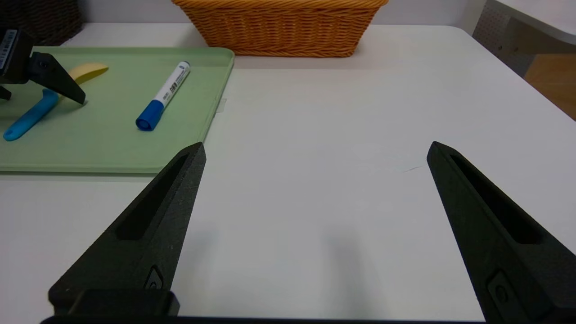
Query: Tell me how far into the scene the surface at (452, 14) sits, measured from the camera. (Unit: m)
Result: 0.558
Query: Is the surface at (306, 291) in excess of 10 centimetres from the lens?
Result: yep
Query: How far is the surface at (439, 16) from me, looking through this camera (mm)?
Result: 559
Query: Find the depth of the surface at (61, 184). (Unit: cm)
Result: 25.1
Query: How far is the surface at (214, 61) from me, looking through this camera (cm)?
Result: 43.3
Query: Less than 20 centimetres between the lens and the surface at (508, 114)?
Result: nope
